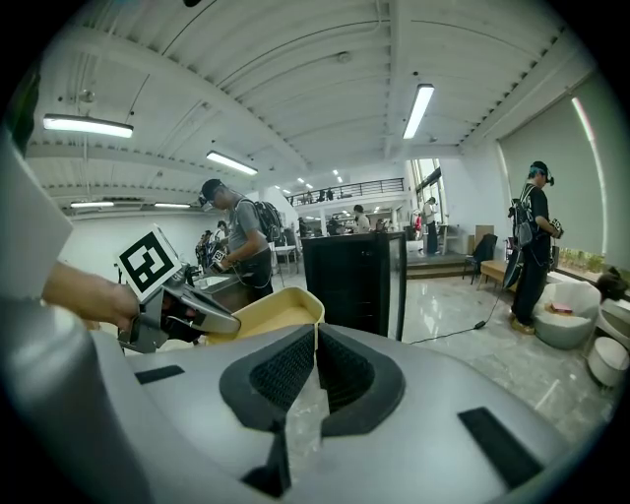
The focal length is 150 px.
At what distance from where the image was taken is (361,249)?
2.449 feet

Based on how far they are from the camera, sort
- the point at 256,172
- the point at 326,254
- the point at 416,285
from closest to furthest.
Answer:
the point at 326,254 < the point at 416,285 < the point at 256,172

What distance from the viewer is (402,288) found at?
2.951ft

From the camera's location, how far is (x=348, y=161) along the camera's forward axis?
334.2cm

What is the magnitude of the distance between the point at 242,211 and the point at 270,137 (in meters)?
1.977

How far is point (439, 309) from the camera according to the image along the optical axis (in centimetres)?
153.5

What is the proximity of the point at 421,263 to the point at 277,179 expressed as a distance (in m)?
4.255

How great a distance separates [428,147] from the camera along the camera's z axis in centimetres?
260.1

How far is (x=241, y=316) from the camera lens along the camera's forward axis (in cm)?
21.4

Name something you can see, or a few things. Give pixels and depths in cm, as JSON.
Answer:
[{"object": "container", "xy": [261, 316], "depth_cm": 23.3}, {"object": "fridge", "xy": [353, 280], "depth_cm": 79.5}]

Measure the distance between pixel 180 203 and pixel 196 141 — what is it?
2975 millimetres

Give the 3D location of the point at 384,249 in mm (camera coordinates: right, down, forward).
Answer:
(308, -8, 633)

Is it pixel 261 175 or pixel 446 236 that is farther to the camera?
pixel 261 175

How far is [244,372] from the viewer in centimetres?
4.9

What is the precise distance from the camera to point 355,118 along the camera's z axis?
1.946 metres

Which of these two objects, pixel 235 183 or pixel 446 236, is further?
pixel 235 183

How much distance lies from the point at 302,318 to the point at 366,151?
3941 mm

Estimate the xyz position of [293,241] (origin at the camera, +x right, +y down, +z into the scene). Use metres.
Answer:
(-0.600, -0.265, 4.010)
